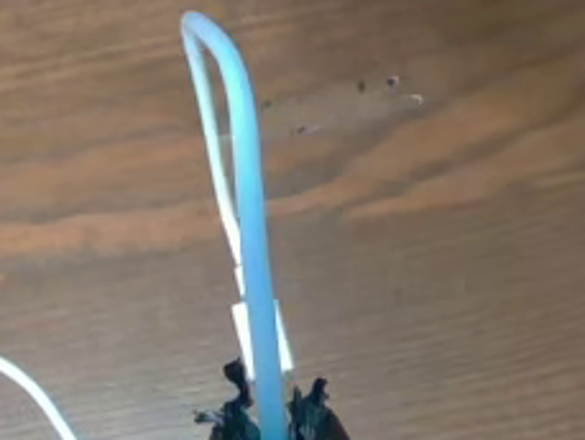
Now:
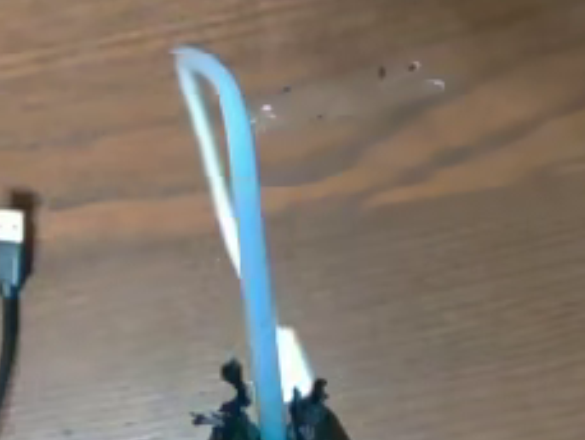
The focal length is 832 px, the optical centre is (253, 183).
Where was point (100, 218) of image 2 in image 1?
[83, 231]
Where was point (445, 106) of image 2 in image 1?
[424, 119]
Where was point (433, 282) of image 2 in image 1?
[412, 294]
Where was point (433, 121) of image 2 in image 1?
[412, 135]
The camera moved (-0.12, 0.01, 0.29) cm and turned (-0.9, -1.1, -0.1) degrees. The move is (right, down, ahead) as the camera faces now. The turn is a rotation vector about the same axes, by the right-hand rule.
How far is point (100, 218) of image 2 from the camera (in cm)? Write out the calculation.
Same point in image 1: (83, 231)
Lens distortion: small
With the camera's turn undone = (83, 231) rotated by (0.9, 1.1, 0.1) degrees = (100, 217)
Parallax in y = 217 - 218 = -1 px, too small to triangulate
Depth by eye ≈ 33.7 cm
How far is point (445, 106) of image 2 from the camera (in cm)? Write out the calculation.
Same point in image 1: (424, 119)
Lens distortion: small
With the camera's turn undone = (424, 119) rotated by (0.9, 1.1, 0.1) degrees = (441, 106)
Parallax in x = 441 - 445 = -4 px, too small to triangulate
Depth by eye ≈ 33.0 cm
